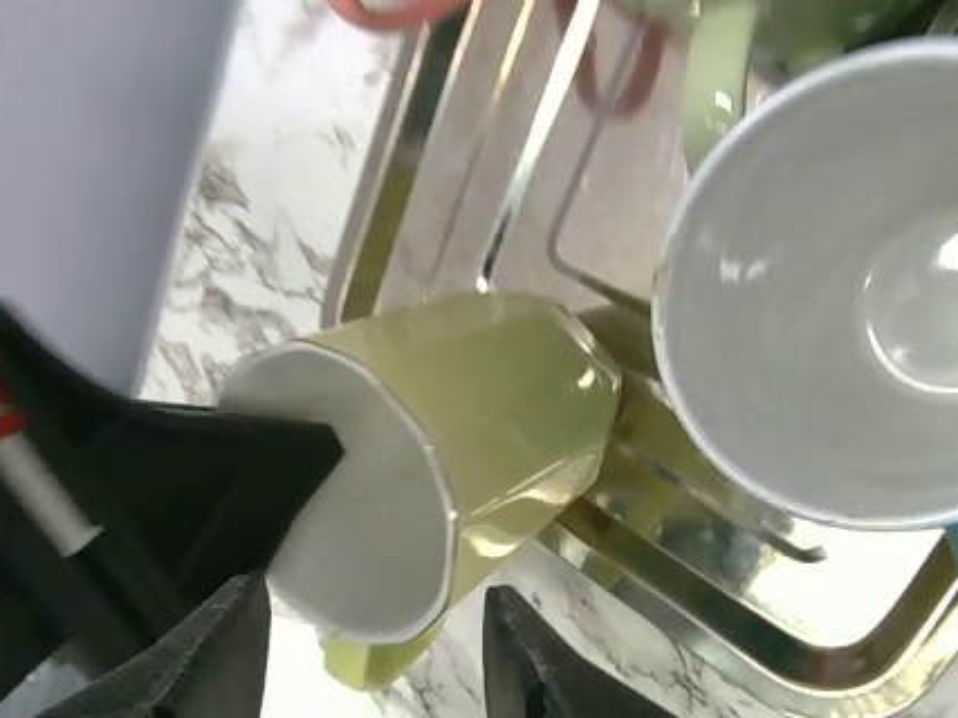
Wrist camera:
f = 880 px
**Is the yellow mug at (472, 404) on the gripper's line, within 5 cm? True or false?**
true

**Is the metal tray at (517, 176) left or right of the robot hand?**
right

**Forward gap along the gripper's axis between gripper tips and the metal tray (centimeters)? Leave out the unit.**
20.7

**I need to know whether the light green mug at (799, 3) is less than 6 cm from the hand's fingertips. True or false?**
false

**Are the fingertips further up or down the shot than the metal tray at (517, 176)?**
down

